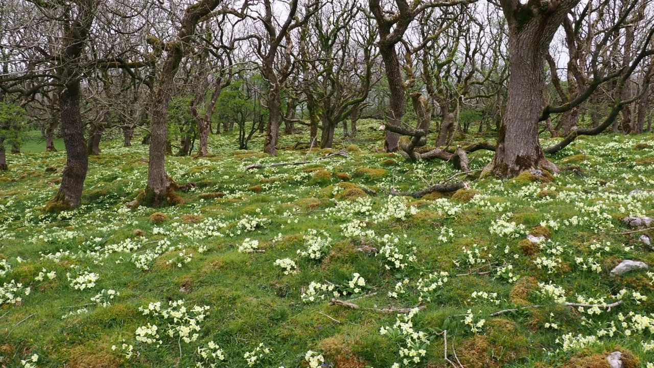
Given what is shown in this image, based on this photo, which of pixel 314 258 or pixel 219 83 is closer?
pixel 314 258

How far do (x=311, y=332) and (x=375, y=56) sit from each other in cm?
2875

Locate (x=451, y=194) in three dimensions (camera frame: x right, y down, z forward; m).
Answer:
(4.32, 0.38, 12.32)

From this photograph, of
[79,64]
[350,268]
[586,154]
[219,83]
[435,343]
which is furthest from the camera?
[219,83]

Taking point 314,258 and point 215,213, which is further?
point 215,213

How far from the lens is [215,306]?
6770 mm

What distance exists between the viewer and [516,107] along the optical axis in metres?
13.1

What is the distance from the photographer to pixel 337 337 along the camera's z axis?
5.71 m

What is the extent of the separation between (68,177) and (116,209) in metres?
3.22

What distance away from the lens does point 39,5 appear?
1081 cm

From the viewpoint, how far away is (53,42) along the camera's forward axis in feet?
38.7

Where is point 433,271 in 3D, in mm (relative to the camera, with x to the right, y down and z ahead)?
(2207, 1814, 7418)

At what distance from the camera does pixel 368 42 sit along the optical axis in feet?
109

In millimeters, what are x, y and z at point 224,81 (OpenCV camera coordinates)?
(-10511, -10511, 36375)

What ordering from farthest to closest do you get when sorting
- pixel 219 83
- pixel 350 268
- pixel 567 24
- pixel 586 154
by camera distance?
pixel 219 83
pixel 567 24
pixel 586 154
pixel 350 268

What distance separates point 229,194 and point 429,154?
34.6ft

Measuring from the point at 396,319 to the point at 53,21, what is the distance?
1506 cm

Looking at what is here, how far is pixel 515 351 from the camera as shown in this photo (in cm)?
518

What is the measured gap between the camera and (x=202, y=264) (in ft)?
27.5

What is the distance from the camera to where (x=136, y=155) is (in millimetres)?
39031

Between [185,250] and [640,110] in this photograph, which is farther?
[640,110]

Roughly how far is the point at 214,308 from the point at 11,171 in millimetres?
35180

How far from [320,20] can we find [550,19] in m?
26.3
